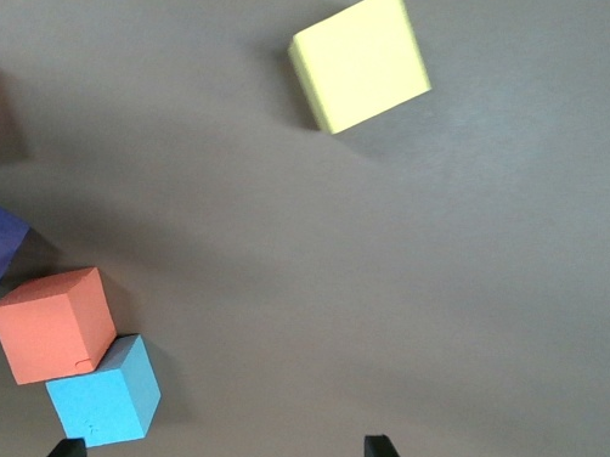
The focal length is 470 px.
Operator: What depth does the camera see the light blue block at <107, 405> at?
Robot: ~345 mm
Operator: Hey, how wide's the orange block at <54, 325>?
Robot: ~80 mm
Operator: Estimate the distance between the camera and the orange block at <54, 325>.
Robot: ~325 mm
Operator: How far from the orange block at <54, 325> is the light blue block at <107, 405>?
Robot: ~71 mm
